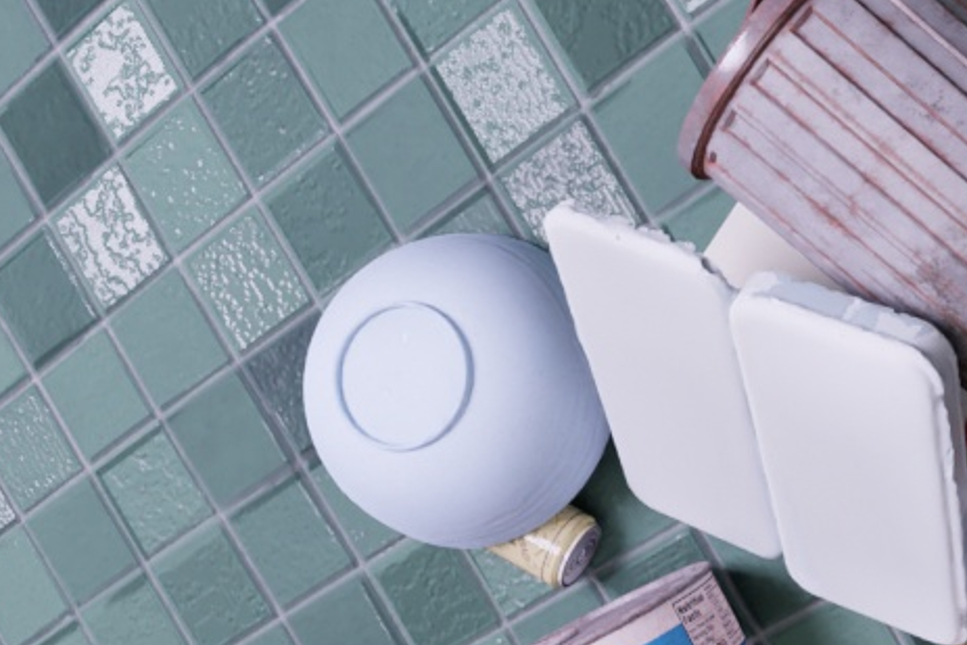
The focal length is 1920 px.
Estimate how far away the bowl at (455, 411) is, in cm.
87.4
